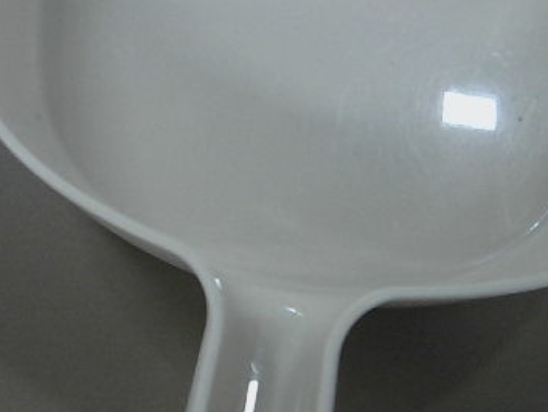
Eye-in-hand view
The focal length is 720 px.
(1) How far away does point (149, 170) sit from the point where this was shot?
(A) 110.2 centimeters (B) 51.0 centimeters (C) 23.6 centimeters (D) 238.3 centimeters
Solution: C
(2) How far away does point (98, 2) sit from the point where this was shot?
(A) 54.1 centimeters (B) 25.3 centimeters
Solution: B
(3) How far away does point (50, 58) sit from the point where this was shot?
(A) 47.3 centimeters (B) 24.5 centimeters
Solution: B
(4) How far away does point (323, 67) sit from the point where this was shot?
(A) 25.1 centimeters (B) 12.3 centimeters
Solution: A
